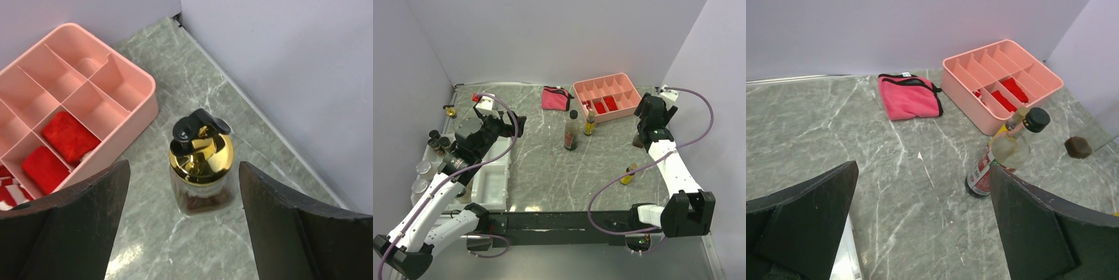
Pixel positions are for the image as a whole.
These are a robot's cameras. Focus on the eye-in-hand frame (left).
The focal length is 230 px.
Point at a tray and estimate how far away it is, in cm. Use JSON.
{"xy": [35, 58], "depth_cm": 40.2}
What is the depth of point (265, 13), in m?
0.314
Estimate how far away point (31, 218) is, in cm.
6.0
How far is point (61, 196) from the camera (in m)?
0.087
